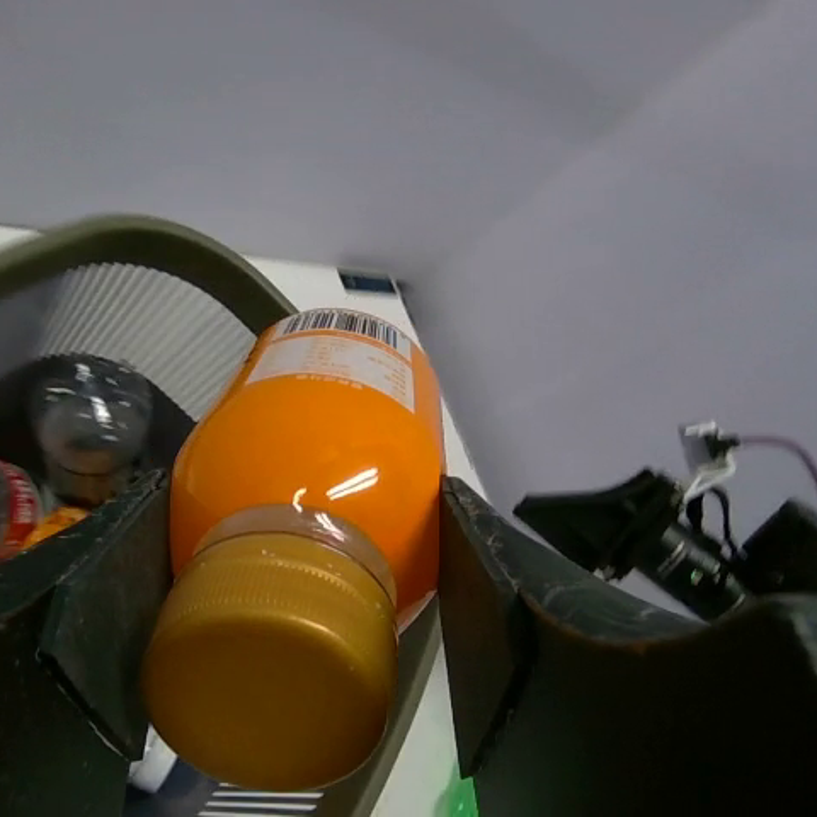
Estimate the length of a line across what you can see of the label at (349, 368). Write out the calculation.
True size ≈ 3.6 cm
Edges: (262, 353), (413, 379)
Apparent size = √((413 − 262)² + (379 − 353)²) = 153 px
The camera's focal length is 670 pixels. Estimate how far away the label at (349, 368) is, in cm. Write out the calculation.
Distance from the camera = focal length × true size ÷ apparent size = 670 × 3.6 ÷ 153 = 15.8 cm
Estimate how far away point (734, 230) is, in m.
0.721
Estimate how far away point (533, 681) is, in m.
0.072
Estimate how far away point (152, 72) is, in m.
0.512
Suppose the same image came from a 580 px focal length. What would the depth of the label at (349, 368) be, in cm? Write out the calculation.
Distance from the camera = focal length × true size ÷ apparent size = 580 × 3.6 ÷ 153 = 13.6 cm
